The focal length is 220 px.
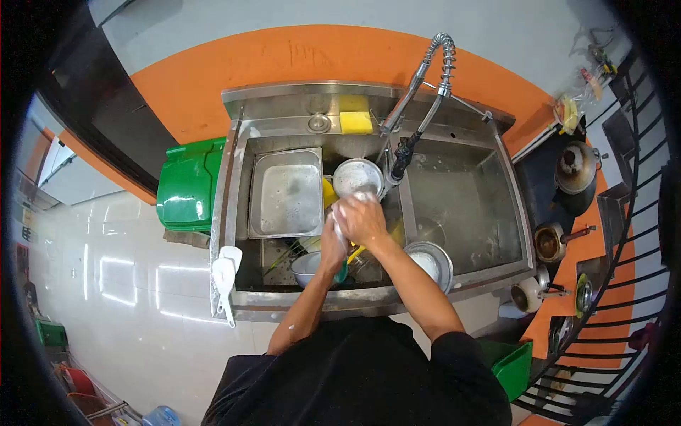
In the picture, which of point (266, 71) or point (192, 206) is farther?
point (192, 206)

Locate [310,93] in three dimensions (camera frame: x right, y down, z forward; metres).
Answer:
(-0.118, -0.420, 0.661)

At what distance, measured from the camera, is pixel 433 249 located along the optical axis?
1.904 feet

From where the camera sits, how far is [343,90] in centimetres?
65.8

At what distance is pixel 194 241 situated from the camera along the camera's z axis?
135.6 cm

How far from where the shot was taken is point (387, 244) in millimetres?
431

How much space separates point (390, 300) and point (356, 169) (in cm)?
51.9

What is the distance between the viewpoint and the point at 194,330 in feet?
3.601

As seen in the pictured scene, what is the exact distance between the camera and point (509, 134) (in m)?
0.807

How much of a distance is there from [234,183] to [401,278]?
1.826ft

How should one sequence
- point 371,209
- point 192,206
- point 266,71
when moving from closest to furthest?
point 371,209, point 266,71, point 192,206

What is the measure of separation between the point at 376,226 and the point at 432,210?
561mm

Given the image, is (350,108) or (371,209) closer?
(371,209)

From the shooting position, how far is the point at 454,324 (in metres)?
0.325

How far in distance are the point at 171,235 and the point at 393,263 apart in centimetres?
167.1

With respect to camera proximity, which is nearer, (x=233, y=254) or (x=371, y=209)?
(x=371, y=209)

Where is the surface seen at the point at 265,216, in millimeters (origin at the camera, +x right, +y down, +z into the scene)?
(-295, 4, 776)

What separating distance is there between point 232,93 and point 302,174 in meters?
0.421

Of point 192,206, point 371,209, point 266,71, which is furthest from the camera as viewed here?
point 192,206

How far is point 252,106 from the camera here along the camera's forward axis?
67.2 centimetres

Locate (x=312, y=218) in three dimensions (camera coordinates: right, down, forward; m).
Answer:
(-0.120, 0.013, 0.812)

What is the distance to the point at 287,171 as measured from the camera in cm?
83.6

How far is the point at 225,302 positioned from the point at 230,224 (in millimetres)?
231
